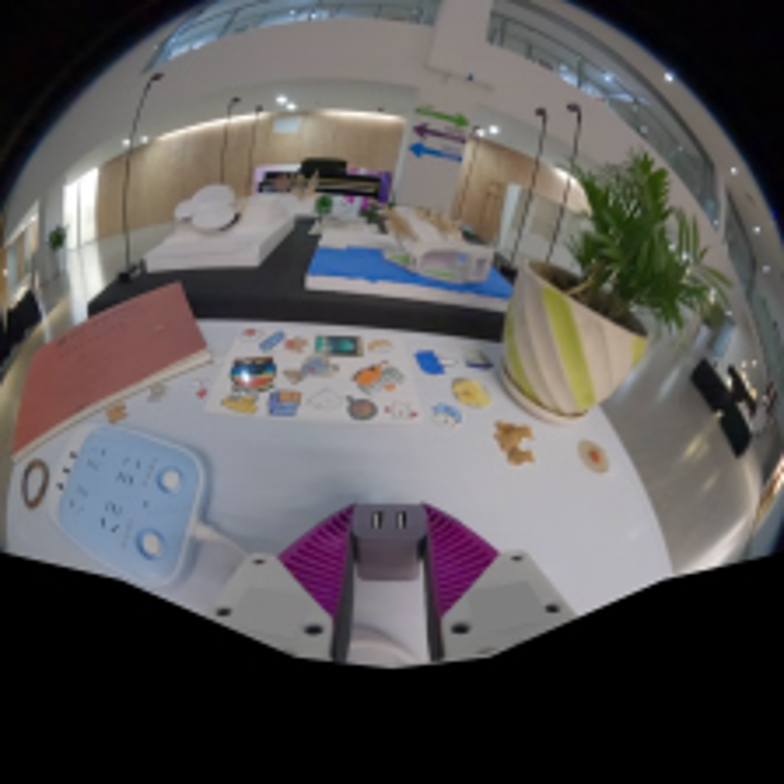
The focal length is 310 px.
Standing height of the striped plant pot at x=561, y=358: 15.0 centimeters
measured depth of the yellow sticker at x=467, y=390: 35.5 centimeters
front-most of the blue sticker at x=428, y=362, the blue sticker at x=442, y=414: the blue sticker at x=442, y=414
